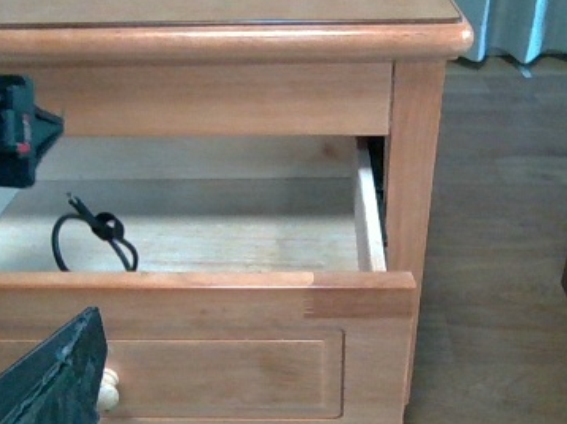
Estimate the straight-line distance from the gripper tips to the drawer at (260,325). I need it in mm. Answer in JSON.
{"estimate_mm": 263}

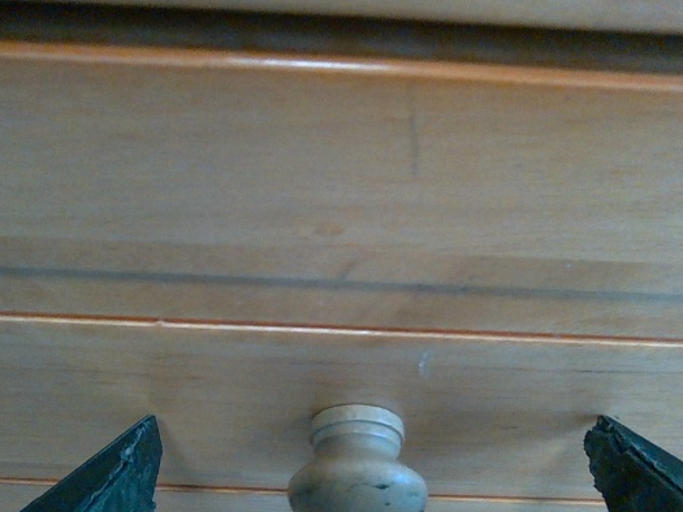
Estimate the straight-line distance from the gripper tips to the round knob at (355,493). I need it in mm. Answer in JSON.
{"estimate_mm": 19}

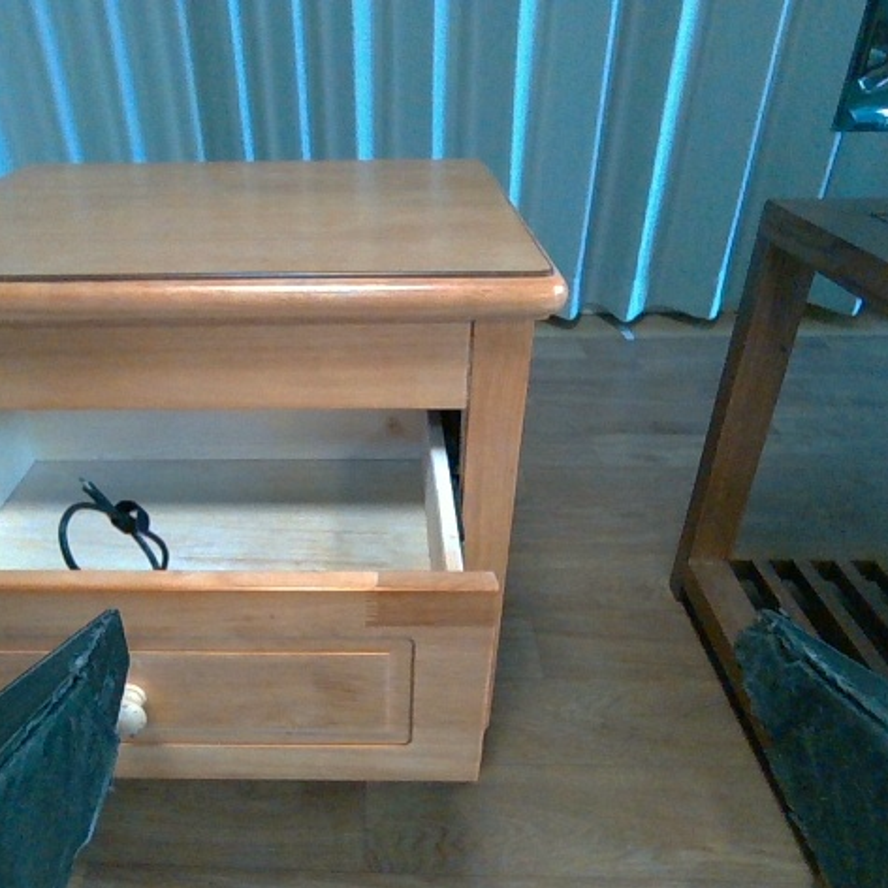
Estimate the straight-line distance from the gripper tips to the drawer at (315,634). I need it in mm. Answer in JSON.
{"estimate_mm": 266}

